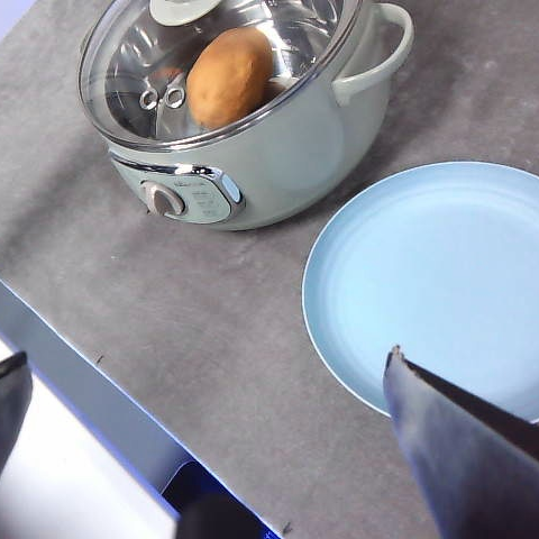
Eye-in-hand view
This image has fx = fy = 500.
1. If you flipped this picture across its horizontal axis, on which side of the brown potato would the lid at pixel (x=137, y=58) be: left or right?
left
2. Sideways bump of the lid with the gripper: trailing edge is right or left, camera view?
right
